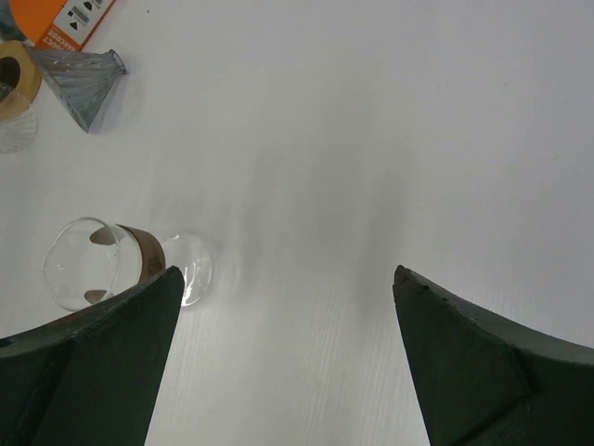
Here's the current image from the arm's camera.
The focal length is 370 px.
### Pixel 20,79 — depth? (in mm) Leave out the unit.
506

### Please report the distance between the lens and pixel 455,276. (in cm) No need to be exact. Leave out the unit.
32

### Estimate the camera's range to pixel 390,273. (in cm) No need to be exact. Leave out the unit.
34

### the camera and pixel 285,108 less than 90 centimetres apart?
Yes

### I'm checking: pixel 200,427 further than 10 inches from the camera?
Yes

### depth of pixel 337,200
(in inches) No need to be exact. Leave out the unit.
14

